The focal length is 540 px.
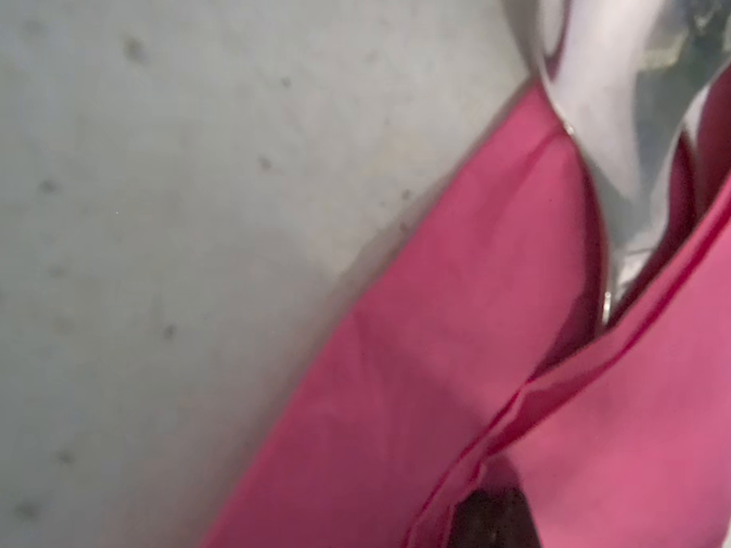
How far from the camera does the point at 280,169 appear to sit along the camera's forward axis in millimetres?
58

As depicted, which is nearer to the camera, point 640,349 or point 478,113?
point 478,113

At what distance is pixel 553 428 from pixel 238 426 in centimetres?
4.8

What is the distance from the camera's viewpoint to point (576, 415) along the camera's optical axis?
8.7 cm

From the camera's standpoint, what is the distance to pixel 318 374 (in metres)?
0.070

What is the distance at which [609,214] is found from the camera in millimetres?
71

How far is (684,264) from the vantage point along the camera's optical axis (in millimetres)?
80

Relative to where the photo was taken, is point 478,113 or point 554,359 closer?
point 478,113

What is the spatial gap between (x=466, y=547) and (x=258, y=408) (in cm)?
3.6

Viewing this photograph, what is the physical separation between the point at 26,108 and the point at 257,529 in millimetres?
52

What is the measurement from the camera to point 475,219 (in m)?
0.067

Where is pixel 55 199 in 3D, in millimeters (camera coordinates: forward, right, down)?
(53, -25, -6)

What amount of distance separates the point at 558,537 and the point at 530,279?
0.177 feet

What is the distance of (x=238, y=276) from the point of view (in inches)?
2.46

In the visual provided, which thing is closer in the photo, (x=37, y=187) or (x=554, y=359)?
(x=37, y=187)

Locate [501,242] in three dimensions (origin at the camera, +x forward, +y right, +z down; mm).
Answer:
(70, 18, -4)

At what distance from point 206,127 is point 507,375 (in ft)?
0.171

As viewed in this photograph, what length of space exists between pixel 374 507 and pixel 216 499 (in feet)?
0.067

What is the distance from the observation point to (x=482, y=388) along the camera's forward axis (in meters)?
0.080

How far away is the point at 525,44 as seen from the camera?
6.0 cm

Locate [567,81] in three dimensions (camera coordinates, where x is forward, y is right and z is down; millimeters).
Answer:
(60, 24, -21)
